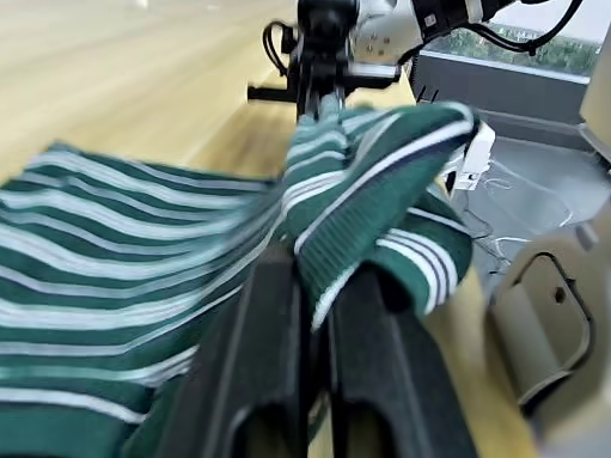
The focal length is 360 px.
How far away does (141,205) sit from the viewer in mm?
250

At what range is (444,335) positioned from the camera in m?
0.235

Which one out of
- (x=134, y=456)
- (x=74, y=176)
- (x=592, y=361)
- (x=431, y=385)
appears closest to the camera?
(x=431, y=385)

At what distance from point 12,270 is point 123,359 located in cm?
8.3

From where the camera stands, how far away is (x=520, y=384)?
21.2cm

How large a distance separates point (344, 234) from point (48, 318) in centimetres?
17.1

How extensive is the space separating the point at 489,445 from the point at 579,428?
42 mm

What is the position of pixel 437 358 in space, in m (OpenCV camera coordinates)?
(0.021, 0.021, 0.061)

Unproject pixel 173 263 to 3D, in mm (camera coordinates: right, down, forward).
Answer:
(-77, 20, 209)

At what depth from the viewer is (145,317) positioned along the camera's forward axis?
178 millimetres

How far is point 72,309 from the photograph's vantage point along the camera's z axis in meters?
0.175

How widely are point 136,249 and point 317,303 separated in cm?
18.2

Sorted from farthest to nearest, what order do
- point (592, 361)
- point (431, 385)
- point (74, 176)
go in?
point (74, 176) > point (592, 361) > point (431, 385)

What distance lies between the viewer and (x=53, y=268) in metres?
0.189

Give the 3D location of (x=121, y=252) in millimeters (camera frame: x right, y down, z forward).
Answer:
(-109, 14, 209)

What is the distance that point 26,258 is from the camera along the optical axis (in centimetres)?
18.9

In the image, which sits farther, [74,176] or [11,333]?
[74,176]

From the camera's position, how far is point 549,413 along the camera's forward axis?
193mm

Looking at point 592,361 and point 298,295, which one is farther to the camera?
point 592,361

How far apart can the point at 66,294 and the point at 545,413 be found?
0.255 m

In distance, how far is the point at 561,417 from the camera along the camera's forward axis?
0.187m

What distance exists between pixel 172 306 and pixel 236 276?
0.037 metres

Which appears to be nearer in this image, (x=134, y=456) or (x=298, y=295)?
(x=298, y=295)
